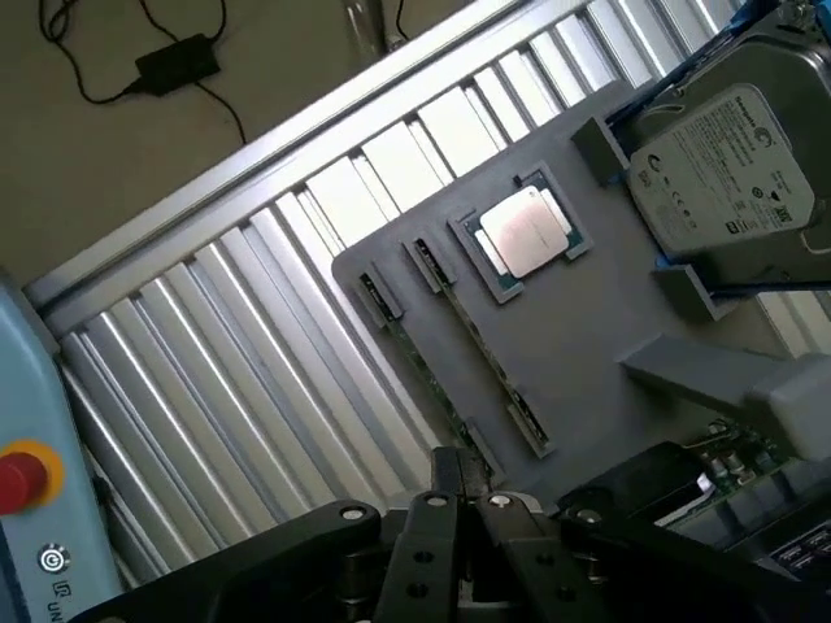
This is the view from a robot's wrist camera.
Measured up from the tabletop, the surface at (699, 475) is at 81 millimeters.
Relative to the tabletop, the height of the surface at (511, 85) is 0 millimeters.
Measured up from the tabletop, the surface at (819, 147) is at 140 millimeters.
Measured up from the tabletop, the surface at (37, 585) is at 42 millimeters.
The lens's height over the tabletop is 312 millimeters.
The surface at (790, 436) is 144 millimeters above the tabletop.
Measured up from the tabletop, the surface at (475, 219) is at 20 millimeters.
